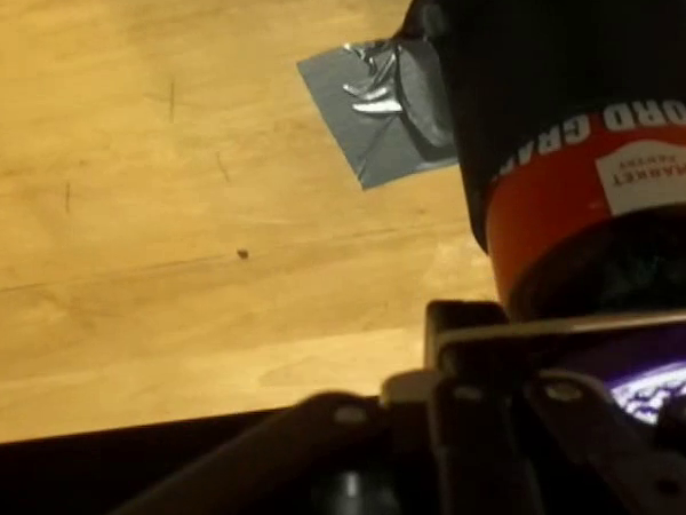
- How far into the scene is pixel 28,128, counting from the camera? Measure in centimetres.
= 29.2
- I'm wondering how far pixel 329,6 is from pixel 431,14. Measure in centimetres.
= 3.1
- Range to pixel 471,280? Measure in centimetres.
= 39.6
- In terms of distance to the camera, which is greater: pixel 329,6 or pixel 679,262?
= pixel 329,6
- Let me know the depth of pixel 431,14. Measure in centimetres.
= 25.2
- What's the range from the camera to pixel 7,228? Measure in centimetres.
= 33.9
